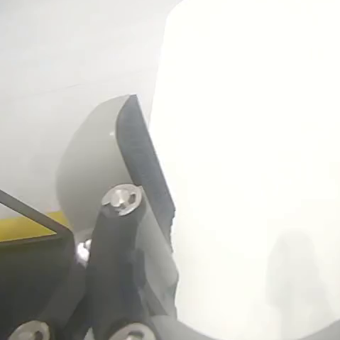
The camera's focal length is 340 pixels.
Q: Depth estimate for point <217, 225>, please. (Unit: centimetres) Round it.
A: About 27 centimetres from the camera.
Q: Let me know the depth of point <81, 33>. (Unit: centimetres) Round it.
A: Its depth is about 196 centimetres.
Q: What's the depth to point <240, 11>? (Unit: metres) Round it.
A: Roughly 0.39 metres.
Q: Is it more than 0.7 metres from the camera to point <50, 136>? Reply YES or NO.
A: YES.
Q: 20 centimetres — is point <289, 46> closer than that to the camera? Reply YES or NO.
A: NO.
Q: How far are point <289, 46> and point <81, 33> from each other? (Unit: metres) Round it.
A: Looks like 1.85 metres.
